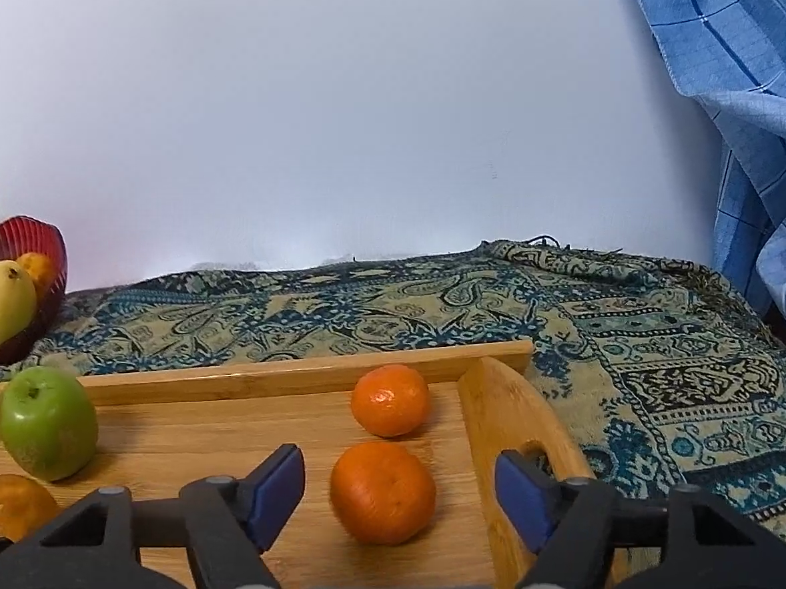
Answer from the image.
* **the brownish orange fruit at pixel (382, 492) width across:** 4.0 cm.
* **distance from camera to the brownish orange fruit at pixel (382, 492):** 17.3 cm.
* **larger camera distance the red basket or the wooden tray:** The red basket.
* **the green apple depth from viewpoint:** 19.8 cm.
